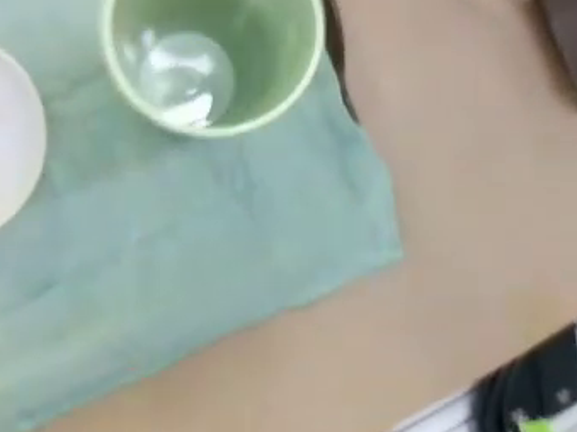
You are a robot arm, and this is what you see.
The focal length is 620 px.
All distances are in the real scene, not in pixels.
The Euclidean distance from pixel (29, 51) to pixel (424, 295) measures 13 in.
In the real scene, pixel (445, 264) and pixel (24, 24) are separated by 14 in, point to point.
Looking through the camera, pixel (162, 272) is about 15 in away.
